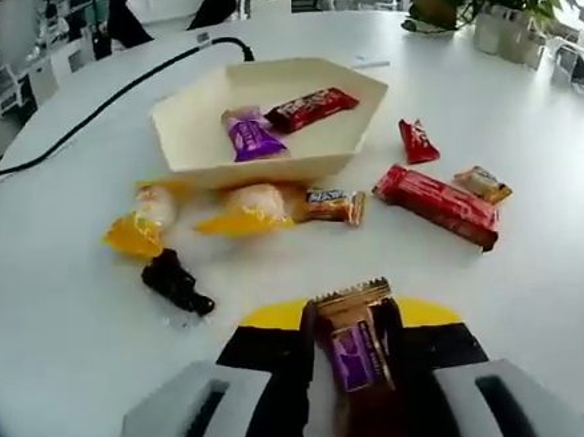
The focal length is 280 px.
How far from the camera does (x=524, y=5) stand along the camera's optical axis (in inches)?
12.61

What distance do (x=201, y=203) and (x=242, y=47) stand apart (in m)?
0.232

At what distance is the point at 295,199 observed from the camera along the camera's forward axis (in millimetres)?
174

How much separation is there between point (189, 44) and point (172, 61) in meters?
0.346

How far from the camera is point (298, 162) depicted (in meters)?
0.162

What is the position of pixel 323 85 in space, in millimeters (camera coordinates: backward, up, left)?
(-269, 139, -30)

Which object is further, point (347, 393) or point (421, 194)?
point (421, 194)

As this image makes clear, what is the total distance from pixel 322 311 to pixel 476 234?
0.100 meters

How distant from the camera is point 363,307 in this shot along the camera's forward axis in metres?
0.112

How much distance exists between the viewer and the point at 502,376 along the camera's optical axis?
0.049m

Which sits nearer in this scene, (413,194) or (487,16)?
(413,194)

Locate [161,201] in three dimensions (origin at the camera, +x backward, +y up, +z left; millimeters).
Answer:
(-168, 8, 86)

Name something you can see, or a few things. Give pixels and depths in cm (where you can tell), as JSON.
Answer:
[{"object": "black cable", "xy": [119, 93]}, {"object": "white table", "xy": [558, 286], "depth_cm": 10.7}]

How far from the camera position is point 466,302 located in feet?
0.391

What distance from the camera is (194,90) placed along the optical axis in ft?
0.840

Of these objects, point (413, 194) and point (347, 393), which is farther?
point (413, 194)

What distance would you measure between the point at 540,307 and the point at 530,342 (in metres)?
0.024

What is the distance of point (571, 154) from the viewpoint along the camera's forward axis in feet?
0.597
